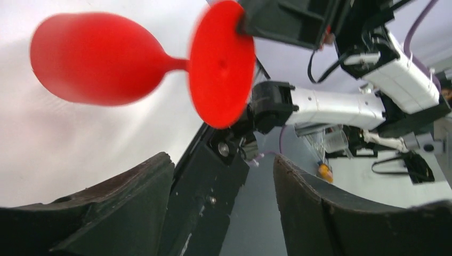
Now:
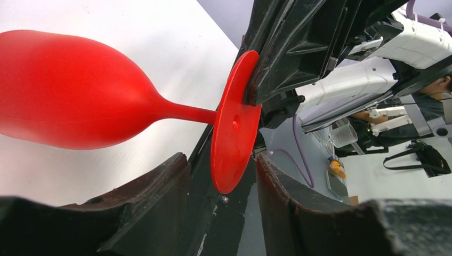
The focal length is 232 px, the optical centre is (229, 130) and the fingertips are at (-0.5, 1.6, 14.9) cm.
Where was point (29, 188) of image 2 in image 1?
[19, 184]
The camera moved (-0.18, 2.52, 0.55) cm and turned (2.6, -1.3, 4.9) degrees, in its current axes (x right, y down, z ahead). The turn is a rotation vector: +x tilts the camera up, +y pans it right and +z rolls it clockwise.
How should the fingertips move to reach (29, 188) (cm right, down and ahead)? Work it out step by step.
Same point in image 1: (19, 184)
Lens distortion: small
Without the rotation = (19, 184) rotated by (-2.6, 1.3, -4.9) degrees = (31, 212)
Shift in y = 212 - 188 = 24 px
Pixels from centre = 212 - 130 = 82 px
Depth = (focal length * move down - pixels from centre * move ahead) / shift = (232 * 2.52 - 82 * 0.55) / 24 = (584.64 - 45.1) / 24 = 539.54 / 24 = 22.5 cm
Right of the camera ≈ -19.6 cm
Down from the camera ≈ 5.6 cm
Offset = (right, down, depth) - fingertips = (-19.6, 5.6, 22.5) - (-0.5, 1.6, 14.9) = (-19.1, 4.0, 7.6) cm
Between the fingers? no
